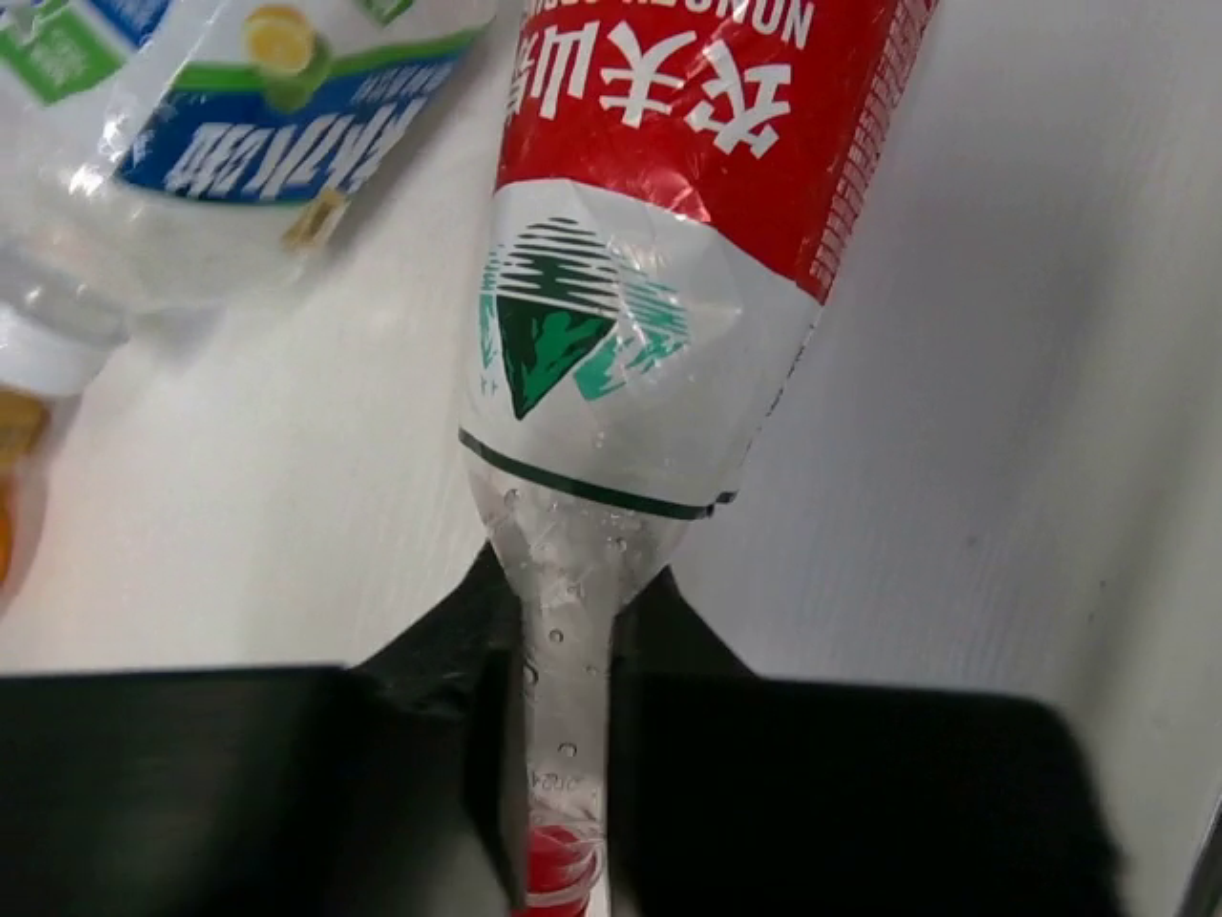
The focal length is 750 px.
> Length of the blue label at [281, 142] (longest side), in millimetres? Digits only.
55
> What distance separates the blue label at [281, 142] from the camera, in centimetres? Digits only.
14.0
